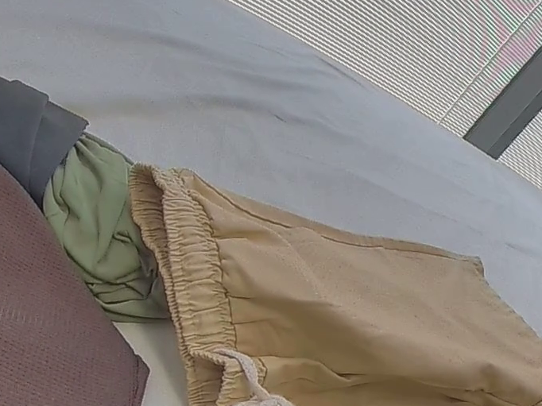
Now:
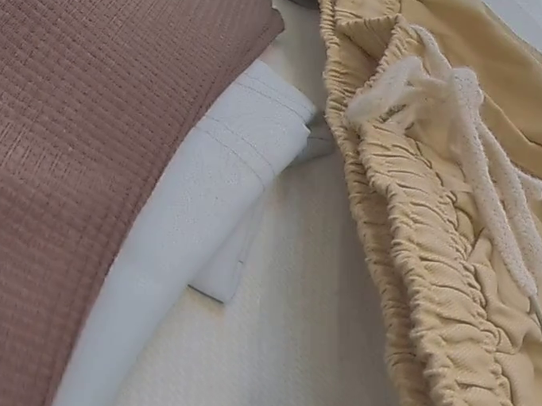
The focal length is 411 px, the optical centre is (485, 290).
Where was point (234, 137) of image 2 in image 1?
out of view
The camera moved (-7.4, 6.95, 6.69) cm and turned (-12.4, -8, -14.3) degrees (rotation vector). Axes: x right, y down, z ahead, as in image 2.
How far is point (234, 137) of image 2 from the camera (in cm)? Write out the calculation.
In image 1: out of view, so can't triangulate
Estimated depth ≈ 10.5 cm
